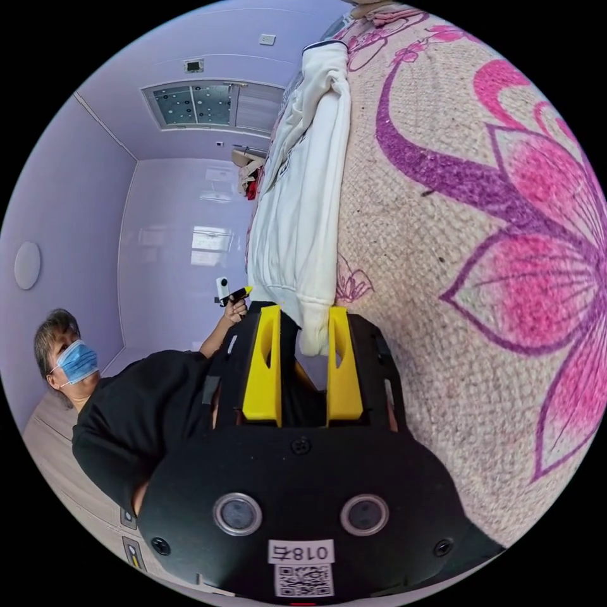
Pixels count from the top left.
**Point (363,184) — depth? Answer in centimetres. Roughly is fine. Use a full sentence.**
Measured from the camera, point (363,184) is 10 centimetres away.

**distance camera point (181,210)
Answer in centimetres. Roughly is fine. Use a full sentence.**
The camera is separated from point (181,210) by 188 centimetres.

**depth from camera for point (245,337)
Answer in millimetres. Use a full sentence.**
The camera is separated from point (245,337) by 91 millimetres.

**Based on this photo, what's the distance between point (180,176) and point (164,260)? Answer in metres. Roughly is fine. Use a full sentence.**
As the crow flies, point (180,176) to point (164,260) is 1.23 metres.

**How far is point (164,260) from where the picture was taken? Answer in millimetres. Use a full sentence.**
The estimated depth of point (164,260) from the camera is 1977 millimetres.

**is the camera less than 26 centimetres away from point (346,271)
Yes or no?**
Yes.

